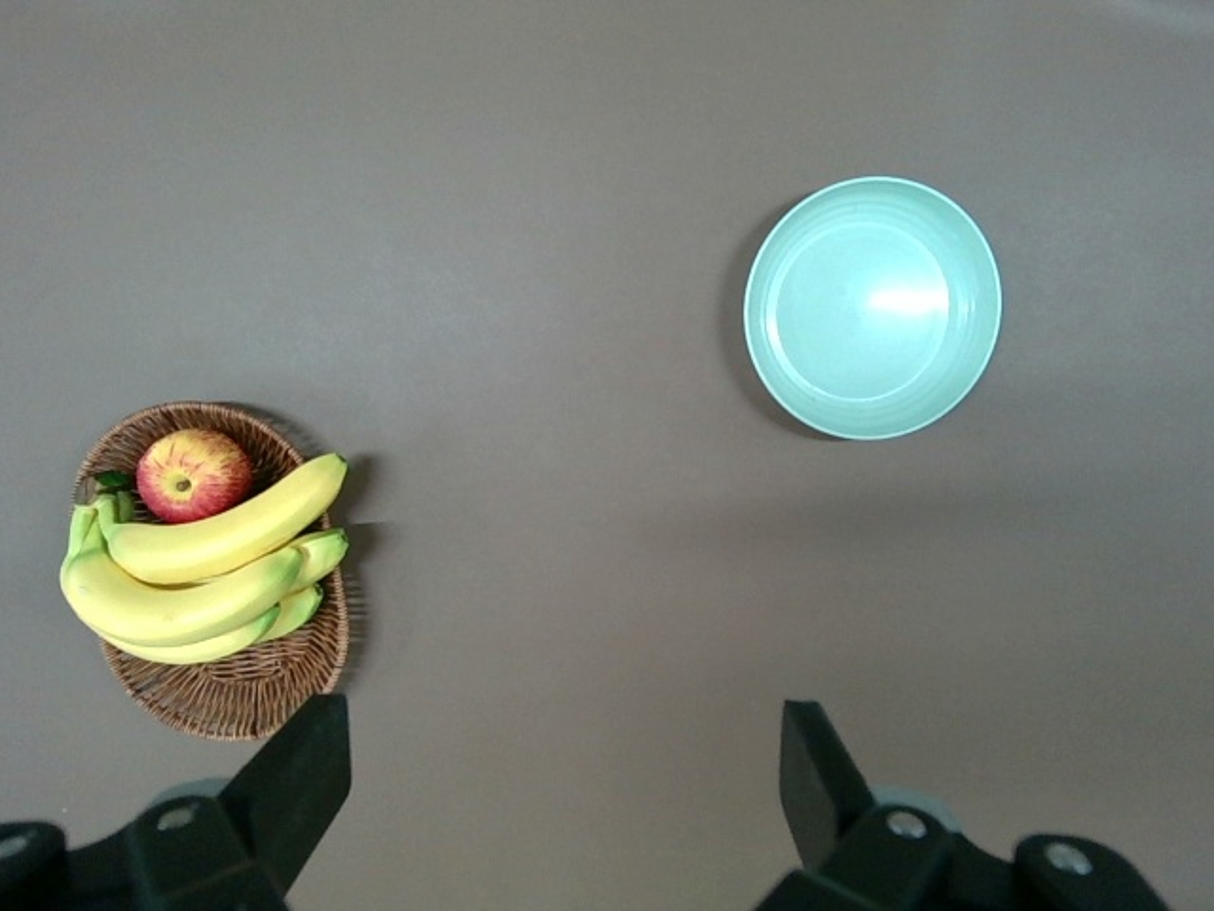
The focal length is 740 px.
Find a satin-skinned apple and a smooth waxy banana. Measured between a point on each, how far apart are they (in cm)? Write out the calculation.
Satin-skinned apple: at (196, 473), depth ≈ 52.9 cm
Smooth waxy banana: at (162, 555), depth ≈ 51.6 cm
Difference across the image ≈ 6.0 cm
Depth difference = 52.9 − 51.6 = 1.3 cm
Total distance = √(difference across the image² + depth difference²) = √(6.0² + 1.3²) = 6.1 cm
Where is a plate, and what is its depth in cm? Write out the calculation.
Location: (875, 298)
Opposite edges: (872, 177), (872, 439)
Span in pixels = 439 − 177 = 262 px
Real span ≈ 19.8 cm
Distance from the camera = focal length × real span ÷ span in pixels = 740 × 19.8 ÷ 262 = 55.9 cm
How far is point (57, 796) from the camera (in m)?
0.639
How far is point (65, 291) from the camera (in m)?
0.578
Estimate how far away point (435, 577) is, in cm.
61.4
